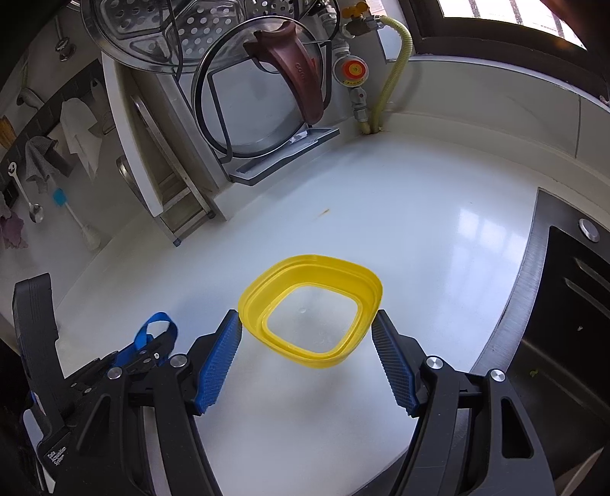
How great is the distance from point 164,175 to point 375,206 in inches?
12.06

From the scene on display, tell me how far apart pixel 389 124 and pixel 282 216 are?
0.275m

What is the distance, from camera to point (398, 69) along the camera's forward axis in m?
0.237

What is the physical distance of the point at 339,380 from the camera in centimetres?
13.4

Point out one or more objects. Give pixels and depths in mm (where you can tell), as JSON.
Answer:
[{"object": "dark sink", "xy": [572, 298]}, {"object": "yellow ring", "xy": [311, 309]}, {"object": "tabletop", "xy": [400, 213], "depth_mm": 217}]

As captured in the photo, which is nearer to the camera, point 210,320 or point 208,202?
point 210,320

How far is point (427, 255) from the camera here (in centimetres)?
17.5

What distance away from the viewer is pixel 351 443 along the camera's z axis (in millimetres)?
104

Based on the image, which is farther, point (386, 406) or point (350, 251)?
point (350, 251)

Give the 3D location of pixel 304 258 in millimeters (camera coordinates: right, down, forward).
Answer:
(-1, -1, 145)

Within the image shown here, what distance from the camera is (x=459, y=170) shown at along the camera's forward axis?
0.235 m

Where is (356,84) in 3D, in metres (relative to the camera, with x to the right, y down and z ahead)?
(0.077, -0.272, 0.281)

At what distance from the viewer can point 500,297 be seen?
0.126 m

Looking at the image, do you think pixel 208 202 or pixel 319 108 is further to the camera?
pixel 208 202

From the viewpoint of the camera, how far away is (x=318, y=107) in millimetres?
202

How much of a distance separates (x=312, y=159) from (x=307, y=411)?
34.9 cm

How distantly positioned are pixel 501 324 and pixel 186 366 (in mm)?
182

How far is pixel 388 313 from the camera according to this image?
0.155 meters
